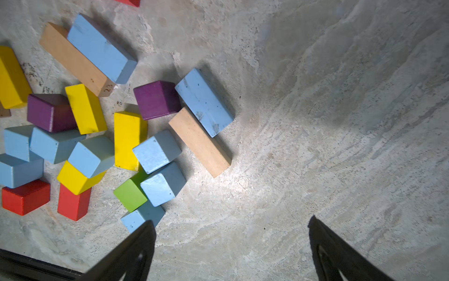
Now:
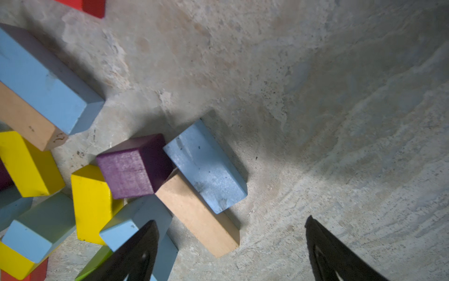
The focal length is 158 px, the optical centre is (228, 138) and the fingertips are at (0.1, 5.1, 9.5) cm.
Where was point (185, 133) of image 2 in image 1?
[189, 74]
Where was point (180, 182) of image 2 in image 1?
[186, 112]
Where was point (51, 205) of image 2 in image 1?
[99, 139]
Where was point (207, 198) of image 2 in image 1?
[204, 124]
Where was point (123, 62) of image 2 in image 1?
[149, 34]
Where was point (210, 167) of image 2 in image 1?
[206, 99]
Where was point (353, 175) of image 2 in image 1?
[312, 106]
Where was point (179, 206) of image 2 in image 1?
[185, 133]
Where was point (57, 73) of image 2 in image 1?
[111, 41]
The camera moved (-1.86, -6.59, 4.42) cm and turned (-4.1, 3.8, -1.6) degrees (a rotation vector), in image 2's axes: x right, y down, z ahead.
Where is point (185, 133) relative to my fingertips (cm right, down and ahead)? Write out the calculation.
Match in image 1: (189, 74)
Lens distortion: small
Without the rotation = (189, 74) rotated by (4.1, -3.8, 1.6) degrees = (178, 58)
Shift in y = 58 - 133 = -75 px
Pixels from centre = 58 - 138 = -80 px
Depth = (focal length * move down - pixels from centre * move ahead) / shift = (158 * (-6.59) - (-80) * 4.42) / (-75) = (-1041.22 - (-353.6)) / (-75) = -687.62 / (-75) = 9.2 cm
Right of the camera = (x - centre x) * depth / focal length = (185 - 228) * 9.2 / 158 = -2.5 cm
Down from the camera = (y - centre y) * depth / focal length = (133 - 138) * 9.2 / 158 = -0.3 cm
From the fingertips = (right, down, depth) - fingertips = (-2.5, -0.3, 9.2) - (0.1, 5.1, 9.5) = (-2.6, -5.4, -0.3) cm
If I closed now, would that point be between the fingertips? no
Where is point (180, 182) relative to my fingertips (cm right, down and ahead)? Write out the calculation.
Match in image 1: (186, 112)
Lens distortion: small
Without the rotation = (186, 112) rotated by (4.1, -3.8, 1.6) degrees = (175, 98)
Shift in y = 98 - 182 = -84 px
Pixels from centre = 98 - 138 = -40 px
Depth = (focal length * move down - pixels from centre * move ahead) / shift = (158 * (-6.59) - (-40) * 4.42) / (-84) = (-1041.22 - (-176.8)) / (-84) = -864.42 / (-84) = 10.3 cm
Right of the camera ~ -3.1 cm
Down from the camera ~ 2.6 cm
From the fingertips = (right, down, depth) - fingertips = (-3.1, 2.6, 10.3) - (0.1, 5.1, 9.5) = (-3.2, -2.5, 0.8) cm
If I closed now, would that point be between the fingertips? no
